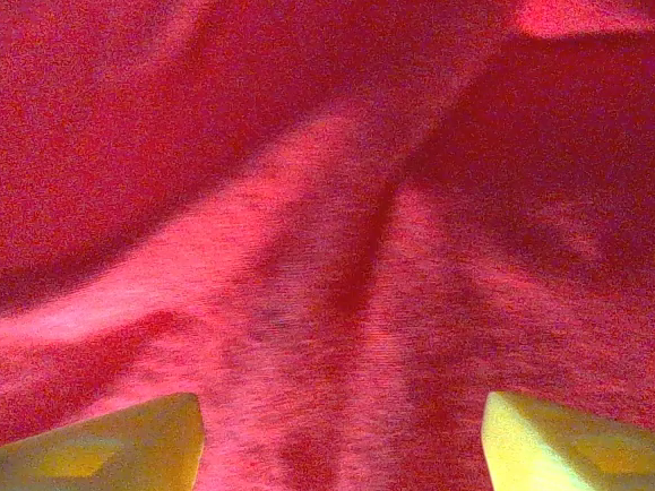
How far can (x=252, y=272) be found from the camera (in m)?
0.120

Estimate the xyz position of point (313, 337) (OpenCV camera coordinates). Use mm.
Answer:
(-4, 25, 119)

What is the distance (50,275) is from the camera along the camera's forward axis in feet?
0.477

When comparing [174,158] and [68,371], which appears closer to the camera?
[174,158]

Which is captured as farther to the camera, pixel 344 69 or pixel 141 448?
pixel 344 69

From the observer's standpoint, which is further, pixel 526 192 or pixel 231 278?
pixel 231 278

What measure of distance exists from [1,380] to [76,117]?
0.337 ft

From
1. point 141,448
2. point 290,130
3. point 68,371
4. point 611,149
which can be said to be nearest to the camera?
point 141,448

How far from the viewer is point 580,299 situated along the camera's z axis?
9.7cm

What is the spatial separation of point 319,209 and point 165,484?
0.067 metres

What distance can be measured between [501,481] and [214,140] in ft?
0.338

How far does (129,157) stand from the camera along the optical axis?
0.127 metres

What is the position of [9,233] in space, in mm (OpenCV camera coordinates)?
(-106, -4, 148)

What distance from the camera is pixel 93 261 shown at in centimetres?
13.9

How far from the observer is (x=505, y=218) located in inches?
3.91

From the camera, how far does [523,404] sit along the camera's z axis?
0.081 metres

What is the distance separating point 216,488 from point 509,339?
102 mm

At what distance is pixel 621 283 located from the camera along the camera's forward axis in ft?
0.309

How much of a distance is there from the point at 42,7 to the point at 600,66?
5.64 inches

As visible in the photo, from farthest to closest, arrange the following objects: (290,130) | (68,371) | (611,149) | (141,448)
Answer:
(68,371)
(290,130)
(611,149)
(141,448)

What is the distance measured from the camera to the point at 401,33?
98 mm

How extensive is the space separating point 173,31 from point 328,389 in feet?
0.338

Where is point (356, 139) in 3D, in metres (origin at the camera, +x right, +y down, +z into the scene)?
(0.007, -0.025, 0.105)
